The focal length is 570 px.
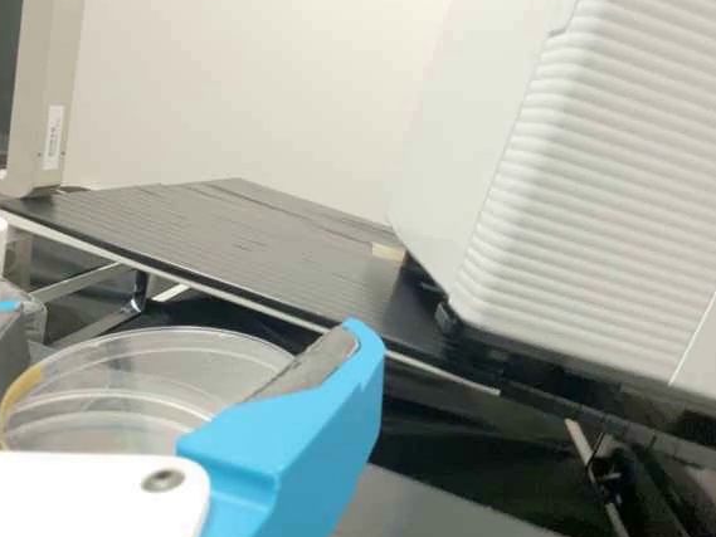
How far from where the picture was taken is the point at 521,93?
0.339 m

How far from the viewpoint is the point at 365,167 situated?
998mm

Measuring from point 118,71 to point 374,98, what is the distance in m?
0.459

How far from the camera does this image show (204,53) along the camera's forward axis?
98.6 centimetres

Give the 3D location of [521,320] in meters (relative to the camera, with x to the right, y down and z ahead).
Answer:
(0.094, 0.030, 0.330)

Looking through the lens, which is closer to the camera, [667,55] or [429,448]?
[667,55]

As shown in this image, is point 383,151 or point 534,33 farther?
point 383,151

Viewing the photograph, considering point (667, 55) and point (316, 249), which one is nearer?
point (667, 55)

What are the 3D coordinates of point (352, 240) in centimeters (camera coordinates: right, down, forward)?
(-0.6, -3.4, 68.8)

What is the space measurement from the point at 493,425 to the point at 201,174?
2.207ft

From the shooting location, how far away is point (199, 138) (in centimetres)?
102.1

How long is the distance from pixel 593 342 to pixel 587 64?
0.153 m

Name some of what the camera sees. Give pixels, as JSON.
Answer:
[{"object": "lid", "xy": [147, 387]}]

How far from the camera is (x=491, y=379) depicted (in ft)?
1.293

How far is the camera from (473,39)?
0.500 m

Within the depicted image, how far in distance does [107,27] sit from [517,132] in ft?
3.019

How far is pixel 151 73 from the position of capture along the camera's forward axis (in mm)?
1004

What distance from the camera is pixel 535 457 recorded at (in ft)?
2.154
